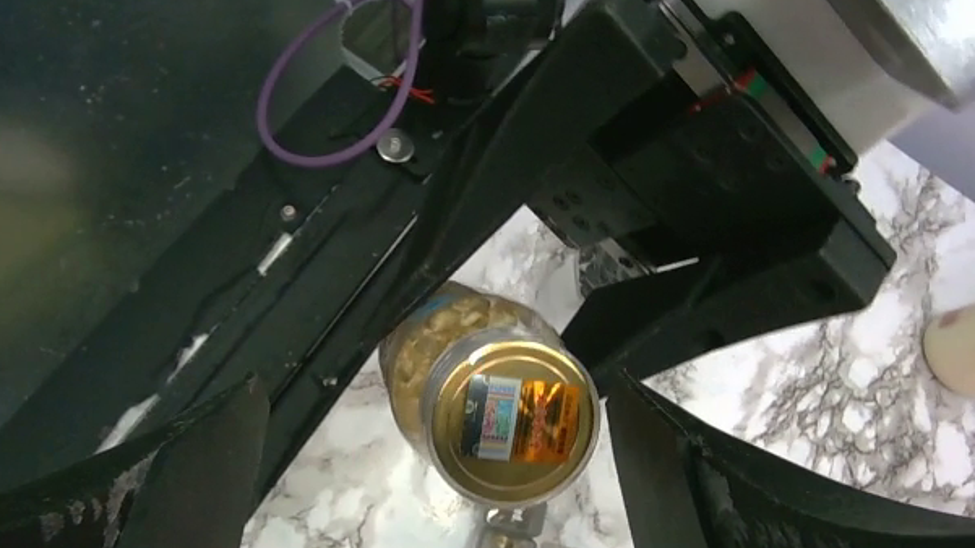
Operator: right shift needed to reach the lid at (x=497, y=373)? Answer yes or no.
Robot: yes
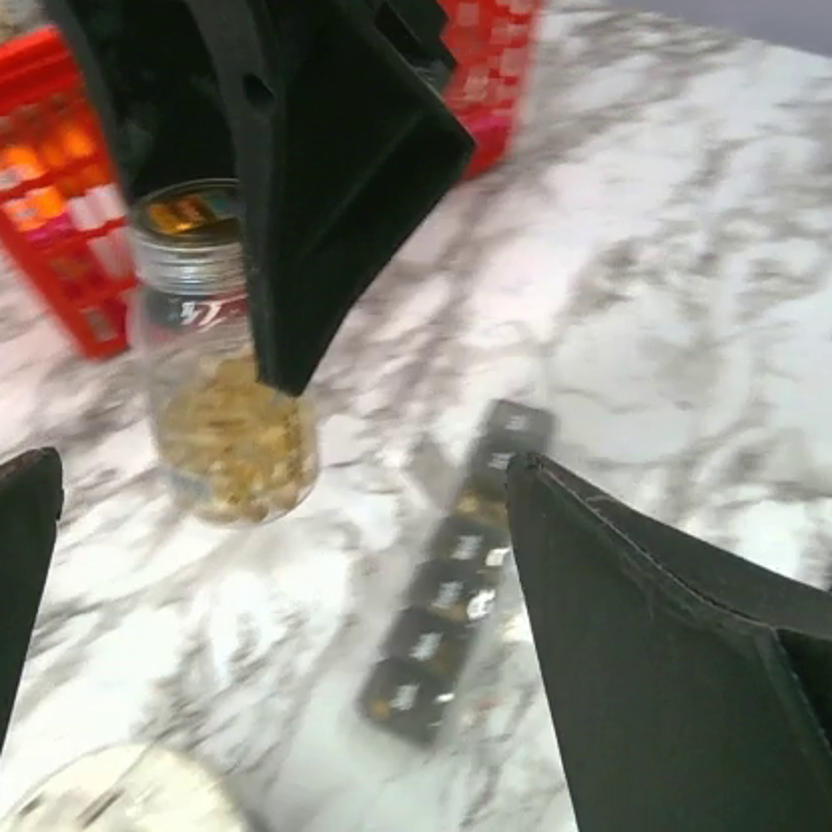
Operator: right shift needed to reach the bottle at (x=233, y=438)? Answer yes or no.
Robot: no
